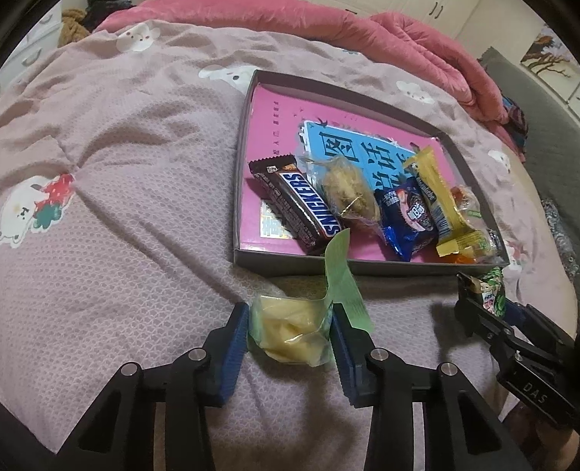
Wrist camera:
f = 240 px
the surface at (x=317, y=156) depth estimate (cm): 21
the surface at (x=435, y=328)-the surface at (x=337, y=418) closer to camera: surface at (x=337, y=418)
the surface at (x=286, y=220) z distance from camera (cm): 16
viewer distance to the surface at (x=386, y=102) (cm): 31
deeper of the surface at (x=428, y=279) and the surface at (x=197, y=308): surface at (x=428, y=279)
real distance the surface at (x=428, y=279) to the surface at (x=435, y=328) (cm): 4
